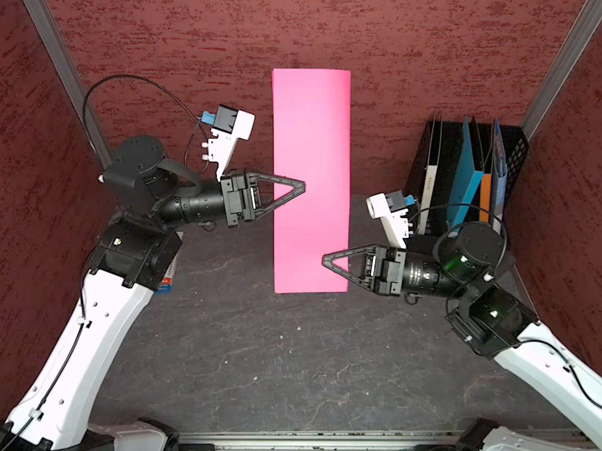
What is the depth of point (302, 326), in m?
0.945
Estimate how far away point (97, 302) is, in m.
0.419
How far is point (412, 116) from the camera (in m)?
1.041
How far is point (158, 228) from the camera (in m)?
0.462
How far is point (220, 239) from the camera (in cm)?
111.6
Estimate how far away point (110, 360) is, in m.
0.432
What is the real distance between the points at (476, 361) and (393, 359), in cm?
19.5
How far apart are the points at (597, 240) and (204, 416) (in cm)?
93.6
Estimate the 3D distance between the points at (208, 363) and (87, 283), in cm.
52.3
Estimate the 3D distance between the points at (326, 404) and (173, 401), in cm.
33.7
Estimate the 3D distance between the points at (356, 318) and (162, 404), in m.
0.492
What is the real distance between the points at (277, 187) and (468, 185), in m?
0.590
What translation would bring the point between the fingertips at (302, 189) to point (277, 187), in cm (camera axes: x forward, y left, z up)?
-0.4, 3.4, 0.2
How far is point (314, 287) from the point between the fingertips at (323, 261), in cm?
3.9
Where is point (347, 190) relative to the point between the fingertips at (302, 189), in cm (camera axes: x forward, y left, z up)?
1.6, -6.2, 0.0
